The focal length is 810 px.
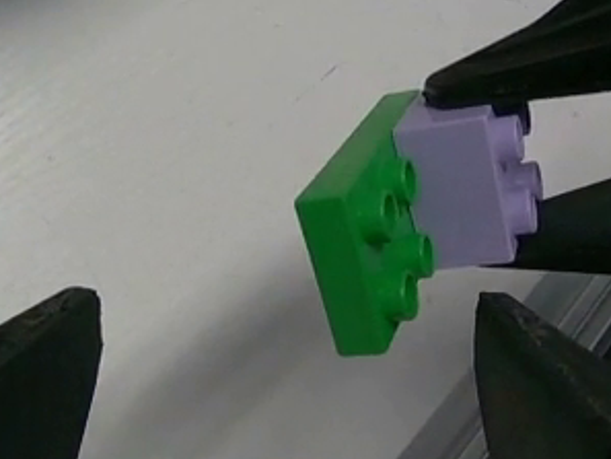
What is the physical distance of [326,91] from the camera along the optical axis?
14.96 inches

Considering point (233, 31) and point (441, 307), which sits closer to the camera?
point (233, 31)

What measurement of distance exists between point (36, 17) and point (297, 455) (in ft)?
0.683

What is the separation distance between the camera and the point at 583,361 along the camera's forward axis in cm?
10.6

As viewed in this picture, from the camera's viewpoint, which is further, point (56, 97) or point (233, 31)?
point (233, 31)

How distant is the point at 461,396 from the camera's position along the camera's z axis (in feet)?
1.282

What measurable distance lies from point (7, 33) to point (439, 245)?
8.52 inches

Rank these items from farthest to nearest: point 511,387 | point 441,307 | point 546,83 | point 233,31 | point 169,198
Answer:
1. point 441,307
2. point 233,31
3. point 169,198
4. point 546,83
5. point 511,387

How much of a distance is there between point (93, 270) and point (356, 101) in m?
0.152

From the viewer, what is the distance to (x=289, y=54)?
0.373 m

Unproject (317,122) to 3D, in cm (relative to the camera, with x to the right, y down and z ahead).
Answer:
(0.6, -5.0, 37.5)

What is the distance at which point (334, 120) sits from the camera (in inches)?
14.95

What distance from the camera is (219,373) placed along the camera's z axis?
0.331 m

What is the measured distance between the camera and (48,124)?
12.31 inches

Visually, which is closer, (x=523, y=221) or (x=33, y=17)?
(x=523, y=221)

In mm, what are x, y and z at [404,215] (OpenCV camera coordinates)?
(20, -3, 160)

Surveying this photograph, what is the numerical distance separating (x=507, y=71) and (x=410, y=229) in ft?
0.120

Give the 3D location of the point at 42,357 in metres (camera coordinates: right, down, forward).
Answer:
(-0.039, 0.019, 0.120)

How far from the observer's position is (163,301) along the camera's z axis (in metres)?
0.325

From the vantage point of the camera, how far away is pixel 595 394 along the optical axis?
0.094 meters

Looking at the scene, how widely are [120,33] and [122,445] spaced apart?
165 mm

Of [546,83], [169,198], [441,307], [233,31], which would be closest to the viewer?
[546,83]

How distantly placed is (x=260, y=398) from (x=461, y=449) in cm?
11.0
